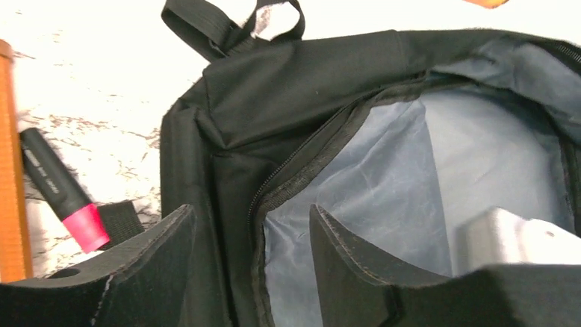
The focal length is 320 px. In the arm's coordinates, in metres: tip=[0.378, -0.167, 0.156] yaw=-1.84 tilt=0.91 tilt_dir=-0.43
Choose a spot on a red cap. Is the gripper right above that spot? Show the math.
Red cap: pixel (83, 223)
Where the gripper would land: (232, 200)
Gap right in the picture: about -0.110 m
Gap up in the picture: about -0.019 m
Picture right, in the arm's axes = (cos(yaw), sin(yaw)) = (cos(-1.84), sin(-1.84)) = (-0.266, -0.964)
Picture up, in the arm's axes = (-sin(yaw), cos(yaw)) = (0.964, -0.266)
Move = gap right * picture right + gap up * picture up = -0.110 * (-0.266, -0.964) + (-0.019) * (0.964, -0.266) = (0.011, 0.111) m
Target = tip + move = (0.378, -0.167) + (0.011, 0.111) = (0.389, -0.056) m
Length of the move = sqrt(0.011^2 + 0.111^2) = 0.112 m
Lined up (within 0.02 m)? 0.112 >= 0.02, so no
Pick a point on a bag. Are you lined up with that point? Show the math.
Bag: pixel (349, 142)
Where the gripper would land: (232, 200)
Gap right in the picture: about 0.077 m
Gap up in the picture: about 0.040 m
Picture right, in the arm's axes = (cos(yaw), sin(yaw)) = (cos(-1.84), sin(-1.84)) = (-0.266, -0.964)
Picture up, in the arm's axes = (-sin(yaw), cos(yaw)) = (0.964, -0.266)
Move = gap right * picture right + gap up * picture up = 0.077 * (-0.266, -0.964) + 0.040 * (0.964, -0.266) = (0.018, -0.085) m
Target = tip + move = (0.378, -0.167) + (0.018, -0.085) = (0.396, -0.252) m
Length of the move = sqrt(0.018^2 + (-0.085)^2) = 0.087 m
Lined up (within 0.02 m)? 0.087 >= 0.02, so no
